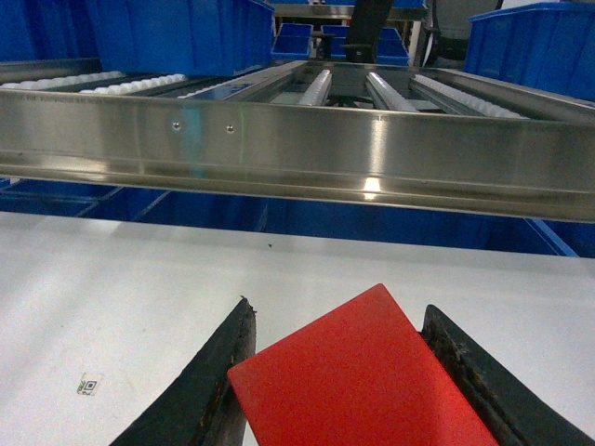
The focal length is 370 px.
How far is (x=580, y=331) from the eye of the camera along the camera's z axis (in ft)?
1.232

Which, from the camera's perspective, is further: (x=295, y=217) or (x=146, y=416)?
(x=295, y=217)

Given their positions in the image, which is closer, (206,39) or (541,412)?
(541,412)

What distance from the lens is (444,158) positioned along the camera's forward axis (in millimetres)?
375

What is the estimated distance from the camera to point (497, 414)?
0.205 ft

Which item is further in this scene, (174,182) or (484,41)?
(484,41)

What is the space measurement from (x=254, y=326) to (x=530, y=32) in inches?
37.56

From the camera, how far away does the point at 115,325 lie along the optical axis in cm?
36.2

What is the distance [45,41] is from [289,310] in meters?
0.853

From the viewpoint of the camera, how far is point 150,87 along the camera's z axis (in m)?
0.682

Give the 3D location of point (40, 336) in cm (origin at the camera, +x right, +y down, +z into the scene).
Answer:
(-25.2, 10.0, 34.9)

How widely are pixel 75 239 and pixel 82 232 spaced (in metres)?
0.014

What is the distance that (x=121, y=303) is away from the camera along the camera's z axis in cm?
38.6

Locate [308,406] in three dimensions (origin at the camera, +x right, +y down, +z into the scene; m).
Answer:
(0.000, 0.031, 0.066)

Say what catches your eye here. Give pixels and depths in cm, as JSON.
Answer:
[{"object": "magnetic block", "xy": [363, 380], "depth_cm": 6.8}, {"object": "white tabletop", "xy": [140, 288], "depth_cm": 40.4}]

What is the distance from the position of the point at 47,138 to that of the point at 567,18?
902mm

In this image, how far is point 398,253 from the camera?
46.5 centimetres

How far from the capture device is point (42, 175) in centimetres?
43.0
